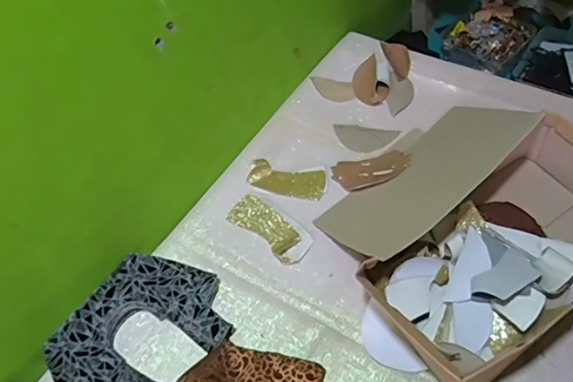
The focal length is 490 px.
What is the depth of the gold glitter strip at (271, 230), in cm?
70.9
